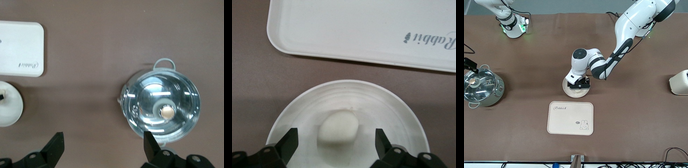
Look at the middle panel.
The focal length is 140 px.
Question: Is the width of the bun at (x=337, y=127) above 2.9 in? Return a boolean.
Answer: false

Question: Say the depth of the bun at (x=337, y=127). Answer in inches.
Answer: 6.8 in

